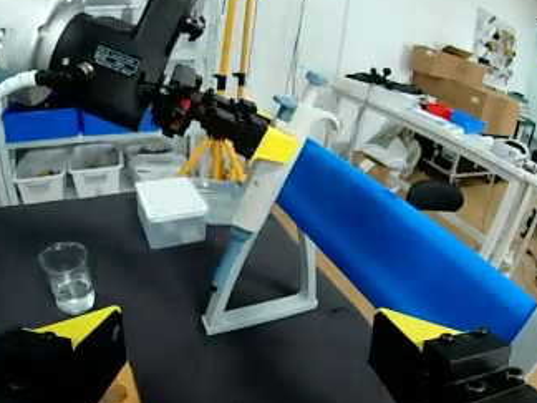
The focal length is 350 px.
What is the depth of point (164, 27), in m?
0.201
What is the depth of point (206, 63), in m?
1.763
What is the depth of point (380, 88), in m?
2.085
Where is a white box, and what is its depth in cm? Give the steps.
Location: (171, 208)
Edge pixels: (140, 216), (206, 208)
Apparent size = √((206 - 140)² + (216 - 208)²) = 66 px
True size ≈ 11.1 cm
Depth = focal length · true size / apparent size = 350 · 11.1 / 66 = 58.9 cm
